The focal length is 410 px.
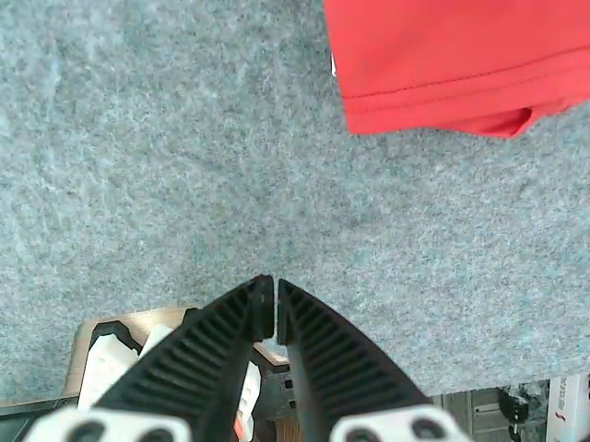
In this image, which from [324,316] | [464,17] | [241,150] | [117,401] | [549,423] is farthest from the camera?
[549,423]

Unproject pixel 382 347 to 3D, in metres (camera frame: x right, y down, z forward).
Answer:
(0.049, 0.079, 0.259)

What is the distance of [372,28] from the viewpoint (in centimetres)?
15.8

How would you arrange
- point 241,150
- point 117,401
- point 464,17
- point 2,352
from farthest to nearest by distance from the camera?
point 2,352 → point 241,150 → point 464,17 → point 117,401

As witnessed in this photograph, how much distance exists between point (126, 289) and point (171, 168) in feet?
0.26

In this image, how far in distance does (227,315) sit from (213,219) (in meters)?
0.12

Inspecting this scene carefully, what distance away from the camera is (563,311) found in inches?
9.95

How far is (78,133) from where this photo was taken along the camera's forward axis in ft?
0.67

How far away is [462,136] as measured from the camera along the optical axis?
21.1 centimetres

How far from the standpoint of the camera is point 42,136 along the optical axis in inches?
8.08

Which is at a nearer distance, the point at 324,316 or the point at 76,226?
the point at 324,316

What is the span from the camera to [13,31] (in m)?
0.19

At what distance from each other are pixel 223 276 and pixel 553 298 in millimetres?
196

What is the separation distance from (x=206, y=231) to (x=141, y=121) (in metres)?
0.07

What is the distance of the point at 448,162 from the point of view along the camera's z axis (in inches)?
8.49

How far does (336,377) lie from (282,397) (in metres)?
0.20

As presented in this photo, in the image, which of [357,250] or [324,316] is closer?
[324,316]

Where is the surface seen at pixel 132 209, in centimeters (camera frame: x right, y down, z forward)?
(-9.1, -0.6, 22.1)

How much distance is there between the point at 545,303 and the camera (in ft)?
0.82

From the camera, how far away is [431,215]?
22.6 centimetres

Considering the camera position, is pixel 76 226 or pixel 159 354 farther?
pixel 76 226

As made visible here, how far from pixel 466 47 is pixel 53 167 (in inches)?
7.82

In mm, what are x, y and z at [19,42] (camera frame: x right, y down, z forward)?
(-130, -82, 189)
